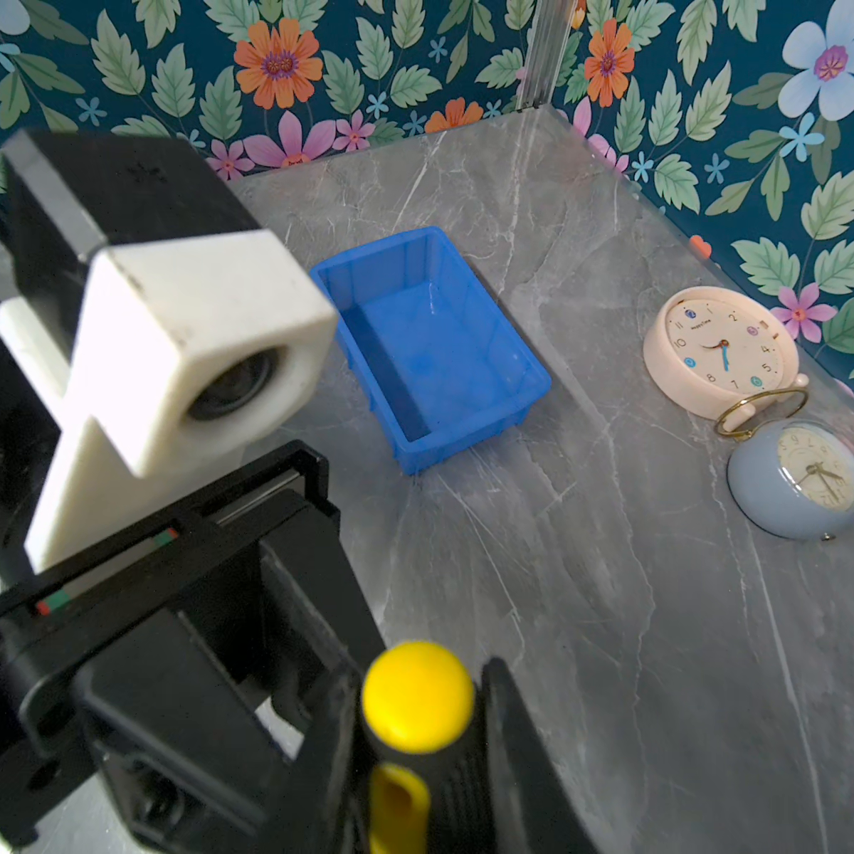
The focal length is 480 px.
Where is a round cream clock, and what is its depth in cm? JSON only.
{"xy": [718, 348], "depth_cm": 43.6}
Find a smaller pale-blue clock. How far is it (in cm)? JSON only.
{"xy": [793, 472], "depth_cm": 35.7}
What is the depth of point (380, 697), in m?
0.07
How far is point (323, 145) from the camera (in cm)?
65.8
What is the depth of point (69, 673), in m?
0.09
